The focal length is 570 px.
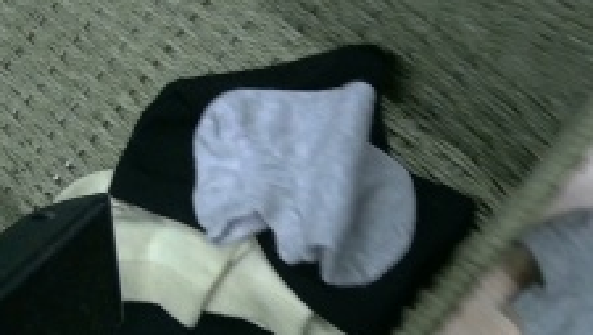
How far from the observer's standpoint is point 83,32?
32.4cm

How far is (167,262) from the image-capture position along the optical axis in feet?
0.861

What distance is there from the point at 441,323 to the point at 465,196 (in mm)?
111

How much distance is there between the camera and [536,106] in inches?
10.04

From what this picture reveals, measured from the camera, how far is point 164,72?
30.7cm

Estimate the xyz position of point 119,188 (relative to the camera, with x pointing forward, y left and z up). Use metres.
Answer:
(0.275, 0.082, -0.010)

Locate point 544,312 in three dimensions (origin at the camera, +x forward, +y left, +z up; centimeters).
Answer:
(24.5, -11.0, -6.4)

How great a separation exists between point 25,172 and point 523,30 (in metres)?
0.260

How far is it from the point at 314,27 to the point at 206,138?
0.282 feet

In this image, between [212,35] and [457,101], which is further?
[212,35]

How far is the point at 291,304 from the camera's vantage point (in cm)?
23.5

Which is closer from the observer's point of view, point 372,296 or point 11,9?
point 372,296

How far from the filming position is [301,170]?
228mm

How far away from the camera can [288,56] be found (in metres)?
0.292

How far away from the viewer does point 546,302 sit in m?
0.245

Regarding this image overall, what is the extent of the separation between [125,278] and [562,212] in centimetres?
20.0

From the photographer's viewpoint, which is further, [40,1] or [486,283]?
[40,1]

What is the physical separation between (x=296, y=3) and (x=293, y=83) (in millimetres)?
59

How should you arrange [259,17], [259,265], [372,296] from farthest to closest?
[259,17]
[259,265]
[372,296]

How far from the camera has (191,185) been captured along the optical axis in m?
0.266

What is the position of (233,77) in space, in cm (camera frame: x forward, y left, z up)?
(26.5, 2.8, 4.1)

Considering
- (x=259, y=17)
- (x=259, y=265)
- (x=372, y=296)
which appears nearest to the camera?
(x=372, y=296)

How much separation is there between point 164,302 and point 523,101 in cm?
18.7
